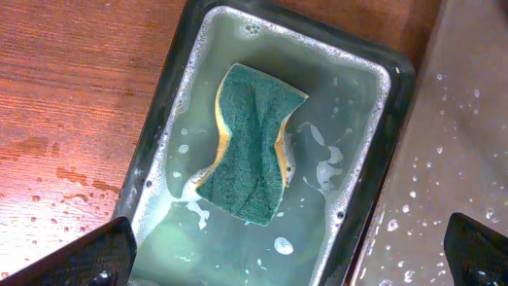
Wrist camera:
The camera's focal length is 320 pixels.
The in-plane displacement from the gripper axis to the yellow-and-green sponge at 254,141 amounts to 1.3 inches left and 2.0 inches down.
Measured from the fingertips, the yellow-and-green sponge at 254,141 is 6.2 inches away.
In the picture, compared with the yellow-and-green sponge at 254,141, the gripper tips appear lower.
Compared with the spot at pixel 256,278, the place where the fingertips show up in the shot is higher.
